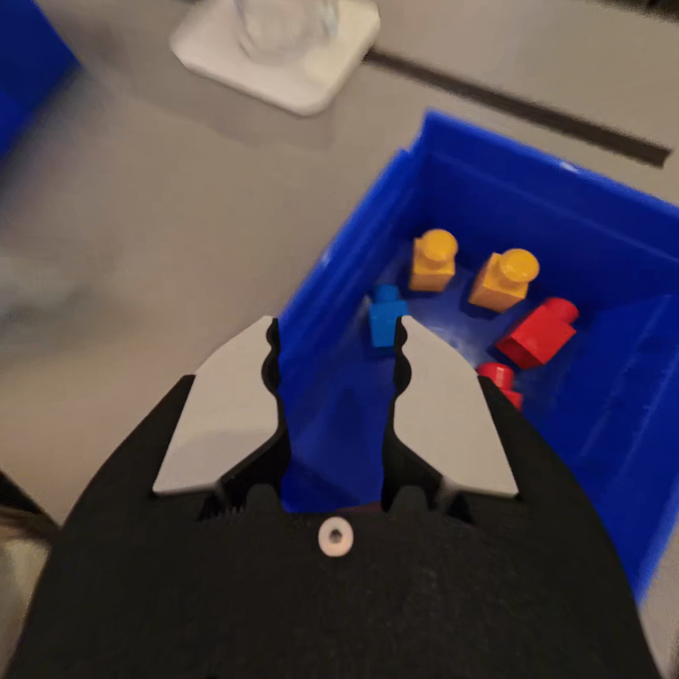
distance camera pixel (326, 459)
24.8 cm

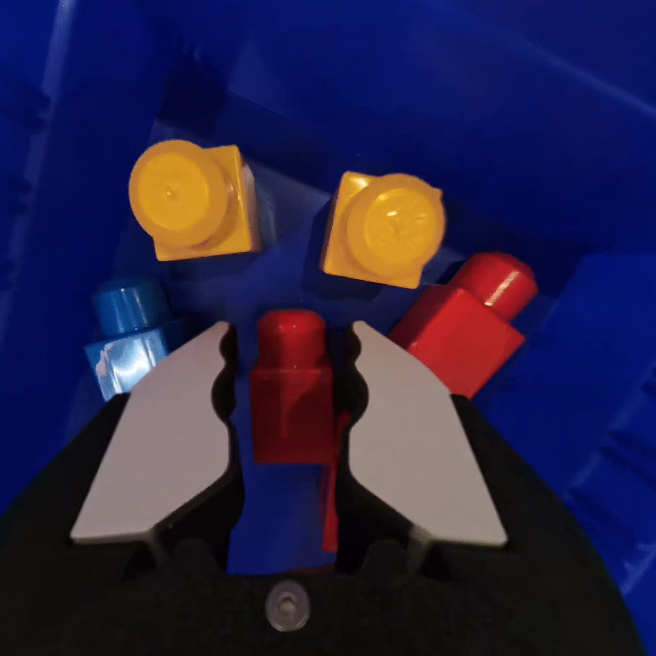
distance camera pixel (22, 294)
10.9 cm

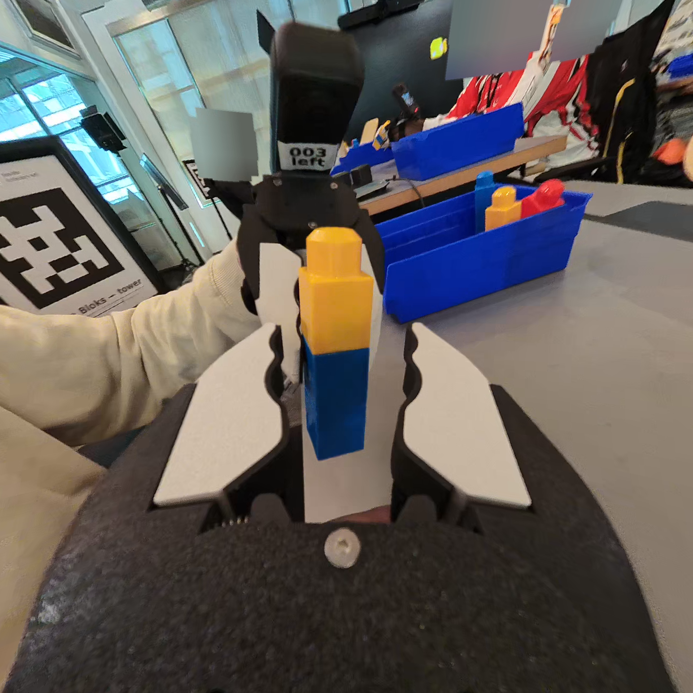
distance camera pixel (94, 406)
35.8 cm

